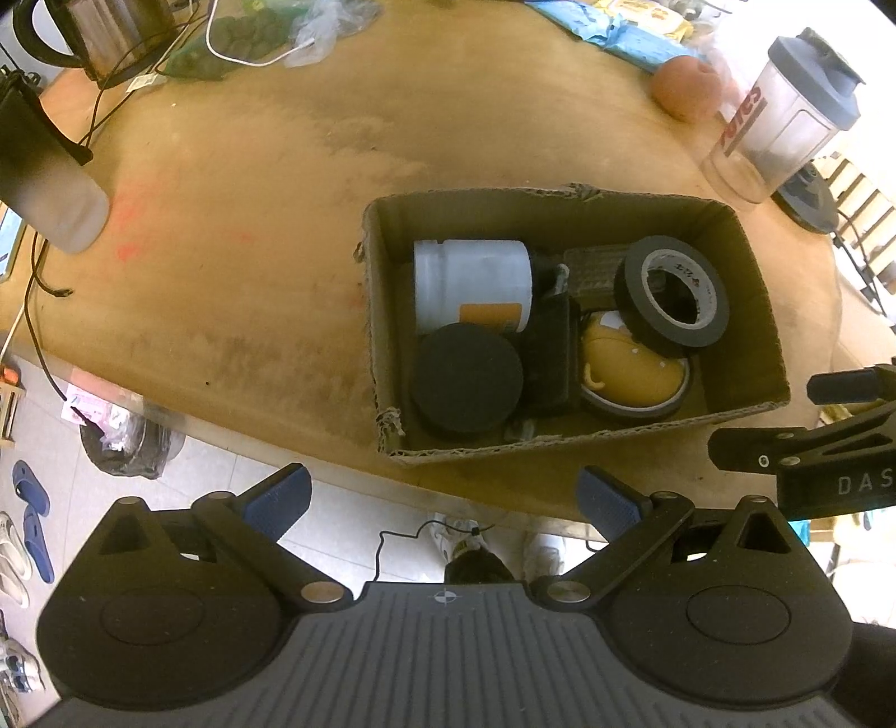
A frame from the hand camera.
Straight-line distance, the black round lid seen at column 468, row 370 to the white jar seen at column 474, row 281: five centimetres.
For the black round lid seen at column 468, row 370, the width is five centimetres.
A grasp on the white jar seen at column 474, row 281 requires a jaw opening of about six centimetres.
